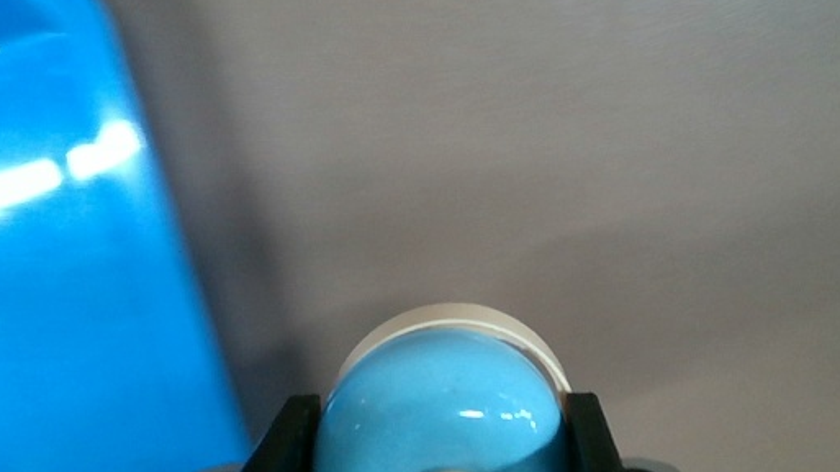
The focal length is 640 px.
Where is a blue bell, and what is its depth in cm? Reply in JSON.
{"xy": [441, 451], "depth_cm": 12.2}
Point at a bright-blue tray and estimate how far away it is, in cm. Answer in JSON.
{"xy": [54, 205], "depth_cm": 22.1}
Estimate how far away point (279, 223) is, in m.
0.228
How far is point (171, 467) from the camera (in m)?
0.236
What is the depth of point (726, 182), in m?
0.223
